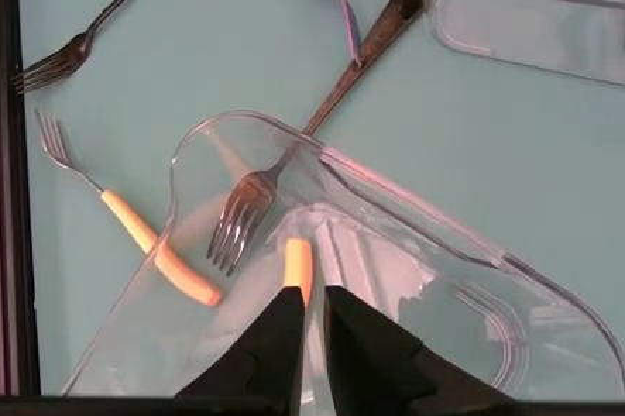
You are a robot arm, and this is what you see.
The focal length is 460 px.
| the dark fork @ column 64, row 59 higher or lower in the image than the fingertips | higher |
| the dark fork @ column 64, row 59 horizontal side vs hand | left |
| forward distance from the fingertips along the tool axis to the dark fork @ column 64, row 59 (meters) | 0.284 |
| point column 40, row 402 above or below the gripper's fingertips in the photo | below |
